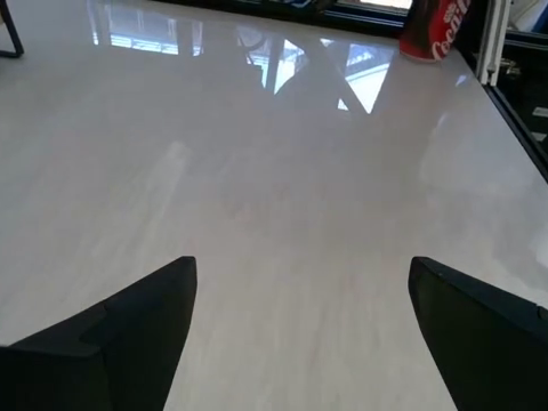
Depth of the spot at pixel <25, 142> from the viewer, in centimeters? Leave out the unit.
27.9
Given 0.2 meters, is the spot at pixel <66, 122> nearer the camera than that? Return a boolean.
false
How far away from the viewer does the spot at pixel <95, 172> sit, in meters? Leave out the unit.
0.266
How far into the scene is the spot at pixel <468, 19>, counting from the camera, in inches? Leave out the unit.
20.8
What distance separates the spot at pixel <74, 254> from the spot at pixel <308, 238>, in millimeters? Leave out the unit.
148
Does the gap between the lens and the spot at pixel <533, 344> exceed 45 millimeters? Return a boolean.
true
